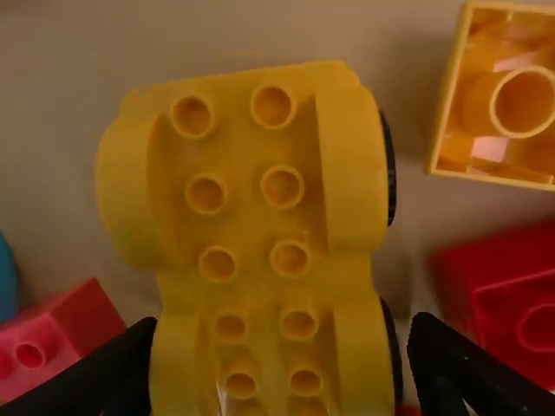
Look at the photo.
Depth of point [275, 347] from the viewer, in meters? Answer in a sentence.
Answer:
In this image, the depth of point [275, 347] is roughly 0.074 meters.
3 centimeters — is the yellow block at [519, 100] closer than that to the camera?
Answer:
no
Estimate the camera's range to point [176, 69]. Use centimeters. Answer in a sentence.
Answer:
In this image, the depth of point [176, 69] is roughly 8.8 centimeters.
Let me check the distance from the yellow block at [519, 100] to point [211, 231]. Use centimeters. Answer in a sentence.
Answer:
The segment joining the yellow block at [519, 100] and point [211, 231] has a length of 6.8 centimeters.
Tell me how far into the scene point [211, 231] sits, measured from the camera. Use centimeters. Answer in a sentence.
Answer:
The estimated depth of point [211, 231] from the camera is 6.9 centimeters.
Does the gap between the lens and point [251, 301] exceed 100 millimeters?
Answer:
no
